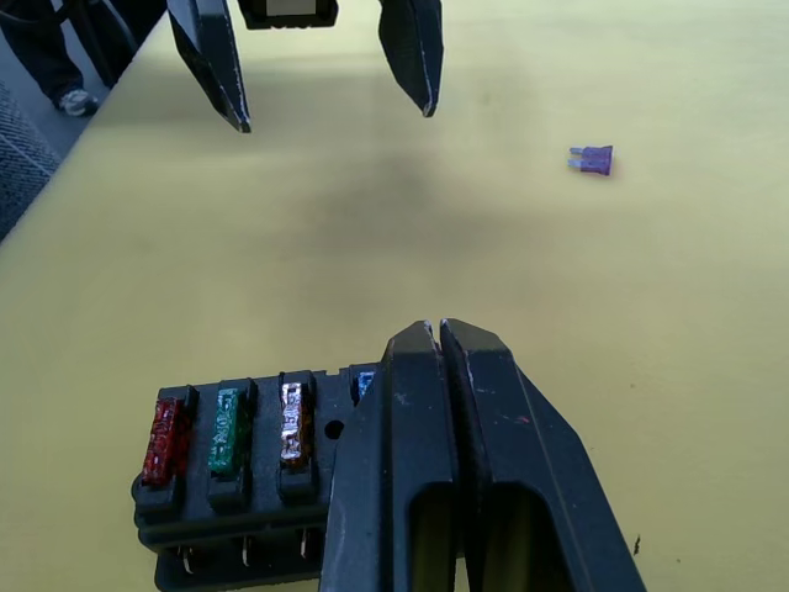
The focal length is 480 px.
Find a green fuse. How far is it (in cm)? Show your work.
Location: (231, 426)
Edges: (225, 475), (237, 388)
Span in the image = √((237 − 225)² + (475 − 388)²) = 88 px
Actual span ≈ 2.2 cm
Depth = focal length × actual span ÷ span in the image = 480 × 2.2 ÷ 88 = 12.0 cm
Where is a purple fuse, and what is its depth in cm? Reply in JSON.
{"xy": [596, 159], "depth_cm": 22.3}
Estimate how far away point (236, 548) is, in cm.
11.7
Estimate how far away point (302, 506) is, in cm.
11.1
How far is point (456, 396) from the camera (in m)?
0.076
